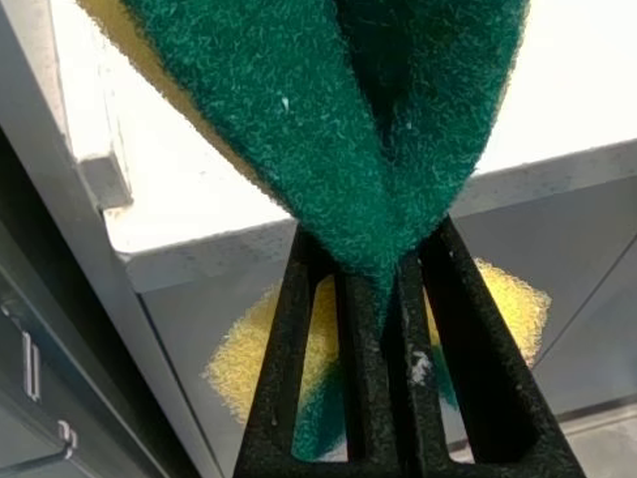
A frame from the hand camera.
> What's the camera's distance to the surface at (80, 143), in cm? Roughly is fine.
~33 cm
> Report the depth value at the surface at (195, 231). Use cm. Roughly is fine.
~37 cm
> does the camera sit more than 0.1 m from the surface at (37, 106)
Yes
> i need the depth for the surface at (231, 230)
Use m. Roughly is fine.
~0.37 m
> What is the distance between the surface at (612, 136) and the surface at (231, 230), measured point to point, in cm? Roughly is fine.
~18 cm
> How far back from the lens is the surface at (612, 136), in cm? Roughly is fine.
~38 cm
